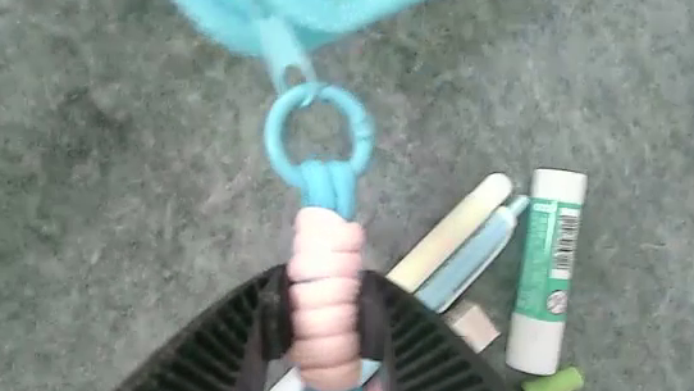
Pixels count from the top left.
**Question:** I need the length of the glue stick.
**Answer:** approx. 83 millimetres

**Question:** depth from camera for the glue stick
**Answer:** approx. 234 millimetres

